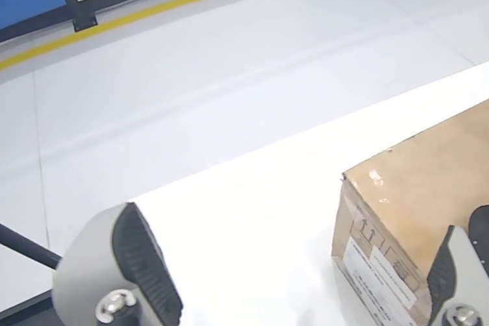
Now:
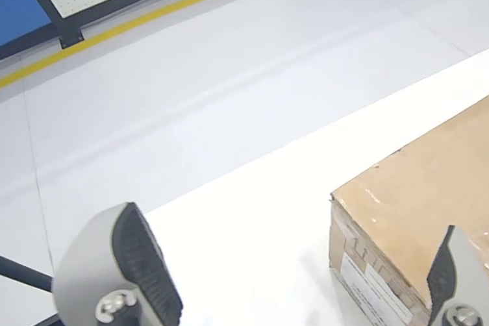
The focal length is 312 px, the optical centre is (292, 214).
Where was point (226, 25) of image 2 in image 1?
[240, 21]
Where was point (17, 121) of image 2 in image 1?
[24, 99]
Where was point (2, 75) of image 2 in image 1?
[13, 53]
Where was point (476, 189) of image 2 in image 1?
[486, 181]
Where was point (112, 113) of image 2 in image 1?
[120, 99]
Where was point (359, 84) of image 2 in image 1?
[368, 88]
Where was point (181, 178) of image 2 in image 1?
[185, 168]
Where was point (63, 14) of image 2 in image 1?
out of view
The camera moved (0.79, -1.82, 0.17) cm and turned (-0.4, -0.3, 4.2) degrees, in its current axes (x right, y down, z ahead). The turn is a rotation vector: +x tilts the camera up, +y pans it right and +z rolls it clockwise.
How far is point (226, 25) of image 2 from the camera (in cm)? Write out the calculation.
Same point in image 1: (240, 21)
Lens distortion: too large to triangulate
Depth ≈ 171.7 cm
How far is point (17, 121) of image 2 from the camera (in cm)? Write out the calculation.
Same point in image 1: (24, 99)
Lens distortion: too large to triangulate
Depth ≈ 151.6 cm
